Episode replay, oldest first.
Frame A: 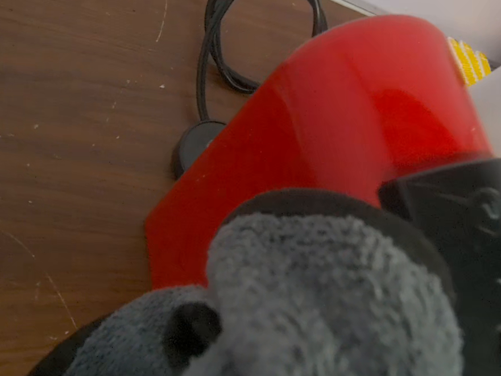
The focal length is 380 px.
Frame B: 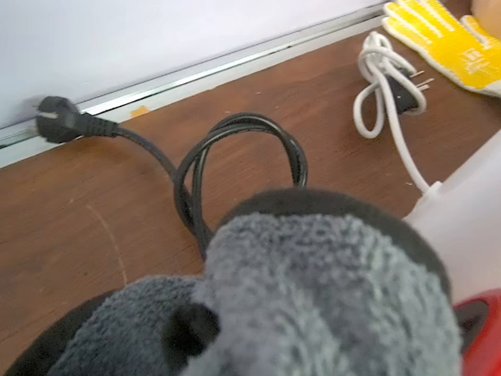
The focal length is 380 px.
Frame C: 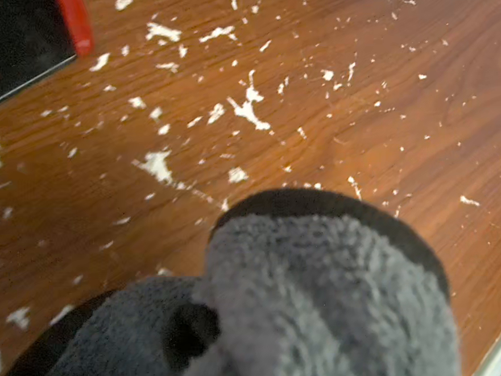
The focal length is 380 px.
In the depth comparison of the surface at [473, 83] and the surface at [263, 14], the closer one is the surface at [263, 14].
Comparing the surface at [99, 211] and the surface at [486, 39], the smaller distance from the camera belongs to the surface at [99, 211].
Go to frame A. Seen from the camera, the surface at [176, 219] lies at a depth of 22.0 cm.
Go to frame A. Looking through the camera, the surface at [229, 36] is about 36.1 cm away.
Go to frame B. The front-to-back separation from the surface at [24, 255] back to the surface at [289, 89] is 10.5 cm.
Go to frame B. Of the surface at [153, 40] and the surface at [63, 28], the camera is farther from the surface at [153, 40].
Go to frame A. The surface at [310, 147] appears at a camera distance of 12.1 cm.
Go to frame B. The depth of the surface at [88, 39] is 31.2 cm.
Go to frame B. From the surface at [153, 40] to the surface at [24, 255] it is 19.1 cm.
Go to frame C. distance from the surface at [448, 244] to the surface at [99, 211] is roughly 20.6 cm
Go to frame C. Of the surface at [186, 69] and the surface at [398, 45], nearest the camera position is the surface at [186, 69].
